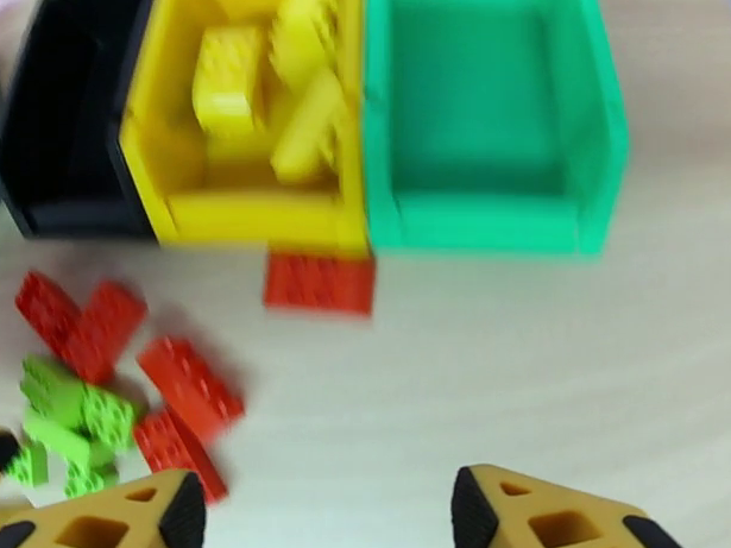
Input: How deep is the green bin at pixel <484, 225> relative to the fingertips, in the gripper's pointing direction? [inches]
Output: About 6 inches
Input: How far in front of the end effector tip, along its axis, is the yellow bin at pixel <246, 219>? [inches]
Output: About 7 inches
Input: Is the yellow bin at pixel <246, 219> to your left, gripper-wise?
Output: Yes
